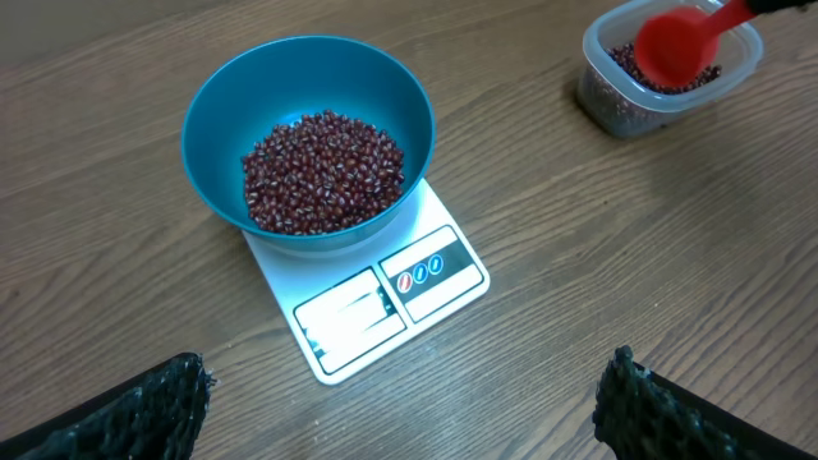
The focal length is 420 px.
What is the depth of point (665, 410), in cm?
7.5
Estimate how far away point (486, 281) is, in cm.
33.0
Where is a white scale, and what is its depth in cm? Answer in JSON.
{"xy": [367, 293], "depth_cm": 31.5}
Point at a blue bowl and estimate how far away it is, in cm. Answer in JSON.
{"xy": [299, 76], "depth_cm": 33.1}
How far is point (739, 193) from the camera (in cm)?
39.7
